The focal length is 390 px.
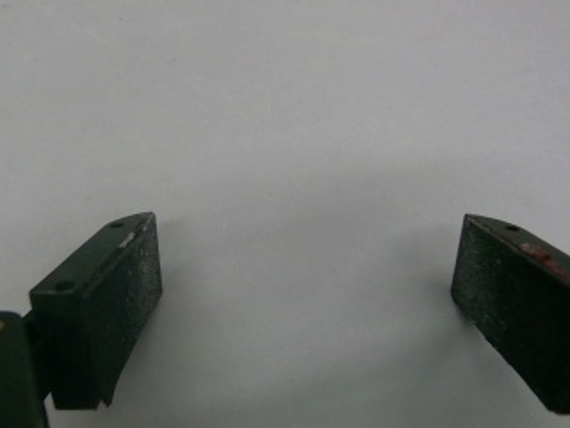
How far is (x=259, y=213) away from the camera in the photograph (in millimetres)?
119

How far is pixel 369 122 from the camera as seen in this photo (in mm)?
137

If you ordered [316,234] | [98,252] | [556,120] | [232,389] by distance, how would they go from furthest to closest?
1. [556,120]
2. [316,234]
3. [232,389]
4. [98,252]

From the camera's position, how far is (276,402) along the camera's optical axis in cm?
9.5

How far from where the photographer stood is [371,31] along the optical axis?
0.160m

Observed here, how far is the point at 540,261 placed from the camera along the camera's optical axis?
70 millimetres

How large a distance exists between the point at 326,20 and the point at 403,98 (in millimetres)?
51

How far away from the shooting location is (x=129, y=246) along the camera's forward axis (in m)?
0.075

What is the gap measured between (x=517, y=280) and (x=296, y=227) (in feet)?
0.195

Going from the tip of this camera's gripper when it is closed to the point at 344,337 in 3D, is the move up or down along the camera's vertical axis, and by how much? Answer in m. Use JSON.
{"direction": "down", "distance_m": 0.025}

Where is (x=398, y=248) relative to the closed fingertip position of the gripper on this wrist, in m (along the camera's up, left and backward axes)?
(-0.003, -0.028, -0.001)

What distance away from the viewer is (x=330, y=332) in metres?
0.103

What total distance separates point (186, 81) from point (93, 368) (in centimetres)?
11.1

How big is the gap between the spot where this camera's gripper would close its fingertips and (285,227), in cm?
0.7

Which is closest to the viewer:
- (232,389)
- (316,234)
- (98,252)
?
(98,252)

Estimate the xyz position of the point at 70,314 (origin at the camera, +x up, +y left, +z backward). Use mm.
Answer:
(-16, 34, -59)

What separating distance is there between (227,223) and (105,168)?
4.6 centimetres

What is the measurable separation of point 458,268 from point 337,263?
3.3 centimetres

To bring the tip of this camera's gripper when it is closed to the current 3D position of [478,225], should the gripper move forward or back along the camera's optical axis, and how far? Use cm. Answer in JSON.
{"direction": "back", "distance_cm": 2.8}

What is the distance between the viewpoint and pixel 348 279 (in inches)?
4.35

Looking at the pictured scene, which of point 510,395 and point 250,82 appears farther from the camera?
point 250,82

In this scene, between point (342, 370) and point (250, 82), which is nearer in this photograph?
point (342, 370)

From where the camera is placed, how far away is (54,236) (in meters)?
0.114

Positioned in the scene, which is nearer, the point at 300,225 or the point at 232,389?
the point at 232,389

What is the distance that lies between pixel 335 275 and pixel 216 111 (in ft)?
0.235

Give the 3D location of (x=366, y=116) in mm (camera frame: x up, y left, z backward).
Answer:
(34, -29, -138)

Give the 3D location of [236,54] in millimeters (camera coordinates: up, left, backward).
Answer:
(63, 19, -151)
